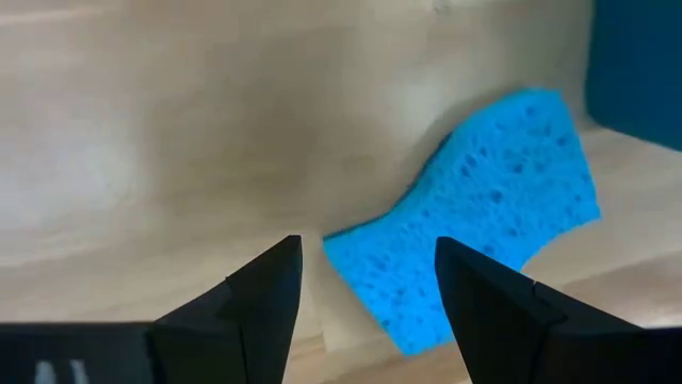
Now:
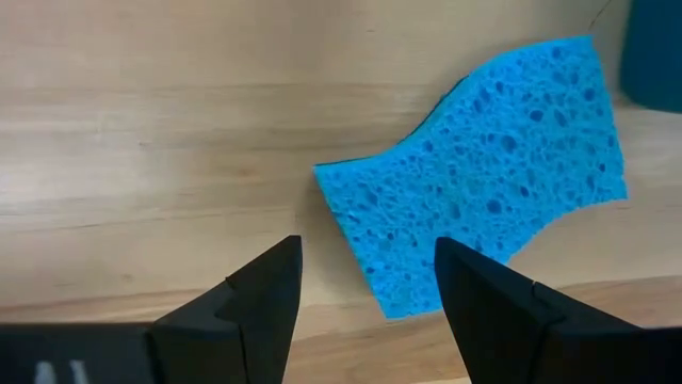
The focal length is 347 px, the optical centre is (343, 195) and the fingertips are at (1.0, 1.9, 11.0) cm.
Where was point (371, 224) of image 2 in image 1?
[383, 286]
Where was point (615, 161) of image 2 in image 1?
[589, 191]
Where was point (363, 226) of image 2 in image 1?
[377, 290]
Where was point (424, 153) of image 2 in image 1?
[422, 219]
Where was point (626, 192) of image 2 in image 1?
[600, 213]
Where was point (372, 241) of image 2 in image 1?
[385, 300]
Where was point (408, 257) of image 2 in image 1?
[418, 306]
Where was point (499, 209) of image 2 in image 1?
[492, 251]
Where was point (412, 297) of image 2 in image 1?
[426, 335]
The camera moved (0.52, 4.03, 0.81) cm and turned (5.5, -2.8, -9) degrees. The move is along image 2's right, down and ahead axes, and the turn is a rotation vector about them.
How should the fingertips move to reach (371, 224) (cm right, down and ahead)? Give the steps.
Same point in image 1: (383, 286)
Lens distortion: small
Corrected for the turn = (383, 286) rotated by (-5.5, 2.8, 9) degrees = (384, 330)
Disparity in y = 330 − 224 = 106 px
Pixels from centre = 330 − 195 = 135 px
Depth = (focal length × move down − pixels from centre × move ahead) / disparity = (347 × 4.03 − 135 × 0.81) / 106 = (1398.41 − 109.35) / 106 = 1289.06 / 106 = 12.2 cm
Right of the camera = (x − centre x) × depth / focal length = (371 − 343) × 12.2 / 347 = 1.0 cm
Down from the camera = (y − centre y) × depth / focal length = (224 − 195) × 12.2 / 347 = 1.0 cm
From the fingertips = (right, down, depth) − fingertips = (1.0, 1.0, 12.2) − (1.0, 1.9, 11.0) = (0.0, -0.9, 1.2) cm
Is that point where the fingertips would close? maybe
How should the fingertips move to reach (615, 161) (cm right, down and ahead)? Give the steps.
Same point in image 1: (589, 191)
Lens distortion: small
Corrected for the turn = (589, 191) rotated by (-5.5, 2.8, 9) degrees = (613, 267)
Disparity in y = 267 − 161 = 106 px
Pixels from centre = 267 − 195 = 72 px
Depth = (focal length × move down − pixels from centre × move ahead) / disparity = (347 × 4.03 − 72 × 0.81) / 106 = (1398.41 − 58.32) / 106 = 1340.09 / 106 = 12.6 cm
Right of the camera = (x − centre x) × depth / focal length = (615 − 343) × 12.6 / 347 = 9.9 cm
Down from the camera = (y − centre y) × depth / focal length = (161 − 195) × 12.6 / 347 = -1.2 cm
From the fingertips = (right, down, depth) − fingertips = (9.9, -1.2, 12.6) − (1.0, 1.9, 11.0) = (8.9, -3.1, 1.6) cm
Is that point where the fingertips would close? no
